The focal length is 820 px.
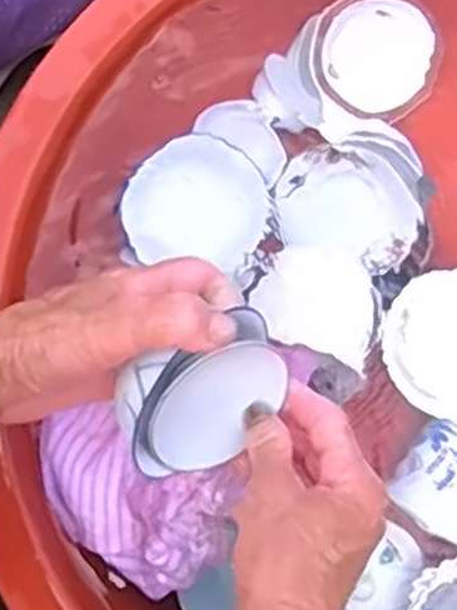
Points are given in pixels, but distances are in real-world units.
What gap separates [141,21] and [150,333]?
0.203m

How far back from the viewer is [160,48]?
0.469 meters

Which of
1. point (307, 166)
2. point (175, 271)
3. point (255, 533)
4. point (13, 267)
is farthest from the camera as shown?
point (307, 166)

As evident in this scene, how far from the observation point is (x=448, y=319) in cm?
50.4

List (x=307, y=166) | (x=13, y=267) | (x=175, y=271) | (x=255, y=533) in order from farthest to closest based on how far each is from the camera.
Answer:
(x=307, y=166)
(x=13, y=267)
(x=175, y=271)
(x=255, y=533)

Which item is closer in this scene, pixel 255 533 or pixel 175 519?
pixel 255 533

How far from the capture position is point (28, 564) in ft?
1.446

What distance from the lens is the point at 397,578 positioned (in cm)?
52.0

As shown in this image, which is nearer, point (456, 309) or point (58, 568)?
point (58, 568)

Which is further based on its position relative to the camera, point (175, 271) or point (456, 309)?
point (456, 309)

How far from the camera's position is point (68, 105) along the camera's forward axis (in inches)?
17.90

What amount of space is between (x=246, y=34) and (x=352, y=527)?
0.944ft

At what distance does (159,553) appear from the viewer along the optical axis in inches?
18.03

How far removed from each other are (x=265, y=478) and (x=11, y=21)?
1.190 ft

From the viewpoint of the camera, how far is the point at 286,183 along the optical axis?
52.1 cm

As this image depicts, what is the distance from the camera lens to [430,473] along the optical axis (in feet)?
1.619

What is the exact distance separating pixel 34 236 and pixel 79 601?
197mm

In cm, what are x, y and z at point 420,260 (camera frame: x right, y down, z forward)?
(12.0, -2.8, 50.7)

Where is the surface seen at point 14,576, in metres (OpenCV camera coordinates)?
(-0.110, 0.139, 0.439)

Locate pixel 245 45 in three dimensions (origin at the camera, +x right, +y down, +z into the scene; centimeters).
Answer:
(1.0, -15.9, 48.6)

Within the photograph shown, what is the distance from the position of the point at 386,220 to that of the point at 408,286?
0.051 metres

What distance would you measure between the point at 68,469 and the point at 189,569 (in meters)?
0.086

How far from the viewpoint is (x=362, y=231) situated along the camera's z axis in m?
0.528
